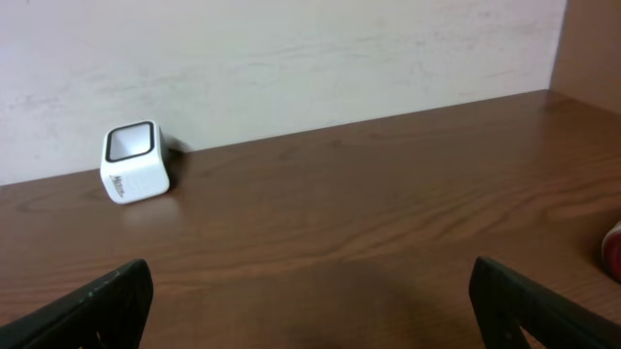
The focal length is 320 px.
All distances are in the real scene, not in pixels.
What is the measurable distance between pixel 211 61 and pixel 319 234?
0.370m

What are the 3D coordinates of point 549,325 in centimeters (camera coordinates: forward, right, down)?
(6.6, 5.1, 3.2)

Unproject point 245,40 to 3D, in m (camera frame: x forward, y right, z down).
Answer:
(0.537, -0.105, -0.228)

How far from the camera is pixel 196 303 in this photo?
0.305 meters

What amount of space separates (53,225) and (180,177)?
190 mm

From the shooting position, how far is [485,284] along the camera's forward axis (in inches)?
3.48

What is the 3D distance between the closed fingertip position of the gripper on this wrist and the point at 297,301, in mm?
215

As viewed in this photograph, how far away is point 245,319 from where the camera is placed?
0.283 meters

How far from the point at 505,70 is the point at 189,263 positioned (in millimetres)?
659

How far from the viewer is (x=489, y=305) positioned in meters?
0.086

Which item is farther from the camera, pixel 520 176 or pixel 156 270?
pixel 520 176

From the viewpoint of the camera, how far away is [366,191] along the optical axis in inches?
16.73

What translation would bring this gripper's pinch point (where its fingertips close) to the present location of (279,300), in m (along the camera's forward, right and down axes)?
(0.200, -0.026, 0.084)

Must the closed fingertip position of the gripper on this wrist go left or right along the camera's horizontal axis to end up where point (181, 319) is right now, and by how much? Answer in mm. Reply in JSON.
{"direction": "left", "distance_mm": 117}

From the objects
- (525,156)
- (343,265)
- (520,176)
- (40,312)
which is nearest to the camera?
(40,312)

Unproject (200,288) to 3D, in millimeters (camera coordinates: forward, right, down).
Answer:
(321, -110, 118)

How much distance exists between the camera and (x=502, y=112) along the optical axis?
57.6 cm

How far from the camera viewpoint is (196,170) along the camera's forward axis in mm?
550

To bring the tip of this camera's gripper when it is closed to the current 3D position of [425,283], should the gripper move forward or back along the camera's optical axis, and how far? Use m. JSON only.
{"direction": "forward", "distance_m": 0.194}

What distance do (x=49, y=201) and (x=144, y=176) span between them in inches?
8.02

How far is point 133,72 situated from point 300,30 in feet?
0.977

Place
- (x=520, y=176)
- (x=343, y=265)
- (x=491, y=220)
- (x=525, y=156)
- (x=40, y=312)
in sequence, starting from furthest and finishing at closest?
(x=525, y=156) > (x=520, y=176) > (x=491, y=220) > (x=343, y=265) > (x=40, y=312)

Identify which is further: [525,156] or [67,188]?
[67,188]

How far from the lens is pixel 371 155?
0.508 metres

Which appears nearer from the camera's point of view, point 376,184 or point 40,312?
point 40,312

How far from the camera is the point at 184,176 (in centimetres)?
53.5

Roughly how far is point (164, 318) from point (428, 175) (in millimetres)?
360
